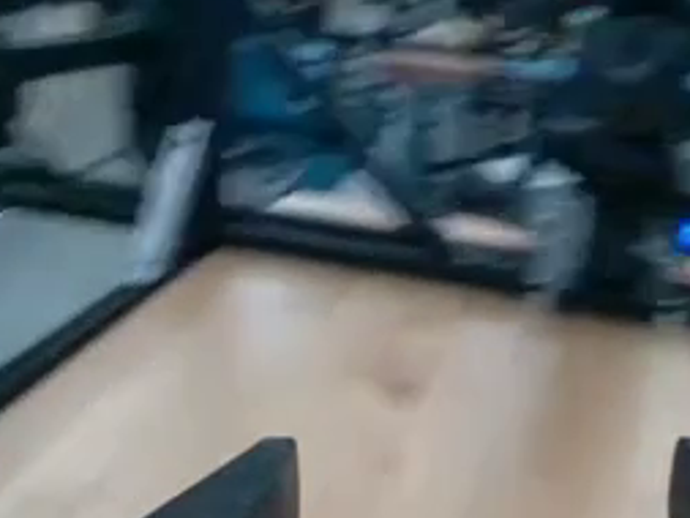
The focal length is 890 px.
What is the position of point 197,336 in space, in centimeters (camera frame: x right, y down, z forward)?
(-10.4, 5.7, 63.9)

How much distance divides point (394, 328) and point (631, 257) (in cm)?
21.3

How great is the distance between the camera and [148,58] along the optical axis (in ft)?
3.396

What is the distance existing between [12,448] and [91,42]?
576mm

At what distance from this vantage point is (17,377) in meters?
0.561

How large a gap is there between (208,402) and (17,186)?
45.3 centimetres

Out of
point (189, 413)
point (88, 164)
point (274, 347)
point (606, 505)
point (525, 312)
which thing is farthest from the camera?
point (88, 164)

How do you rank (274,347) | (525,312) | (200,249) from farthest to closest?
(200,249) → (525,312) → (274,347)

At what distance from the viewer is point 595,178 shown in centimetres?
70.3

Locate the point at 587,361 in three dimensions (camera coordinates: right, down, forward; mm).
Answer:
(179, 76, 637)

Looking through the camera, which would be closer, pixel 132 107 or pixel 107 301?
pixel 107 301

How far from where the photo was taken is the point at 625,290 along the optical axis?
0.725 meters

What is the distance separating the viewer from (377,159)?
2.532ft

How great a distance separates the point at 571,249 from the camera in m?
0.748

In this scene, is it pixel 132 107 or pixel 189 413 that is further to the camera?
pixel 132 107

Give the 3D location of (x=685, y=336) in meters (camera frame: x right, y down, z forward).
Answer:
(0.275, 0.063, 0.691)

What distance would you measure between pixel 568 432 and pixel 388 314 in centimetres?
19.7

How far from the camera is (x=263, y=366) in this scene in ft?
1.981

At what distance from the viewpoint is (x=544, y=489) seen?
48.2 cm

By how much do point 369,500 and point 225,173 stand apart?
42.9 cm

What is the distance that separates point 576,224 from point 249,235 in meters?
0.292

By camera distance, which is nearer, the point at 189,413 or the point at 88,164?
the point at 189,413

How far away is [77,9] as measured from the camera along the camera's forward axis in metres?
0.943
